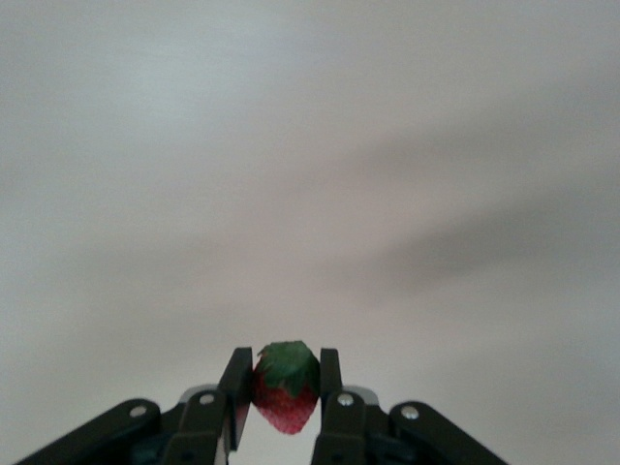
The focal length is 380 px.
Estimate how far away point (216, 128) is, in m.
0.285
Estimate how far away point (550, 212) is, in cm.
28.2
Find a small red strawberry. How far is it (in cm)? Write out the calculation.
Location: (285, 383)
Edge pixels: (283, 432), (287, 342)
Size in the image = sqrt((287 - 283)**2 + (432 - 342)**2) = 90 px
True size ~ 3.5 cm
Depth = focal length * true size / size in the image = 380 * 3.5 / 90 = 14.8 cm
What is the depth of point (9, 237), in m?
0.338
